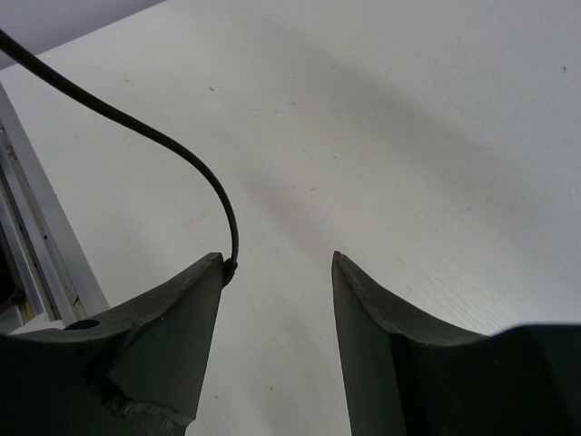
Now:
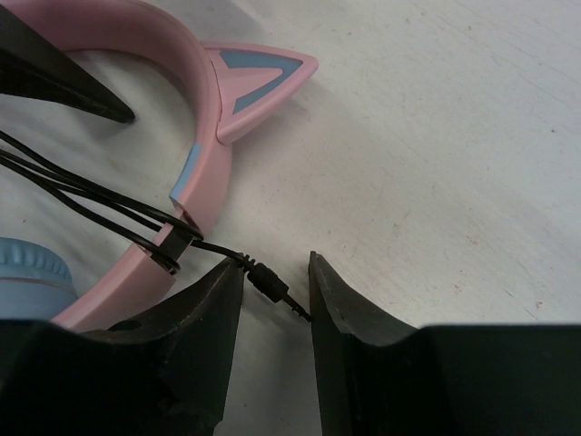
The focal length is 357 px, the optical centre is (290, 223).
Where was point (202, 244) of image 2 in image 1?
moved
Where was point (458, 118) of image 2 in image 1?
out of view
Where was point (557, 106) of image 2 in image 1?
out of view
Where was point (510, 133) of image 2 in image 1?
out of view
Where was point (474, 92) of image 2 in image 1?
out of view
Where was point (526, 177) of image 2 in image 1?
out of view
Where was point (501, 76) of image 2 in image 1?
out of view
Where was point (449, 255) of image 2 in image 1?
out of view
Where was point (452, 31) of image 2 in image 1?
out of view
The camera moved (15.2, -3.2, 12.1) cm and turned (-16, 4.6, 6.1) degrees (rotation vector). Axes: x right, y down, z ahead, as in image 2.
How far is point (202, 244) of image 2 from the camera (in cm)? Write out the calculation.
Same point in image 1: it moved, so can't triangulate
Estimated depth: about 15.4 cm
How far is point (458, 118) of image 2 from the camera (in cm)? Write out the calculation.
Same point in image 1: out of view, so can't triangulate
Estimated depth: about 16.9 cm
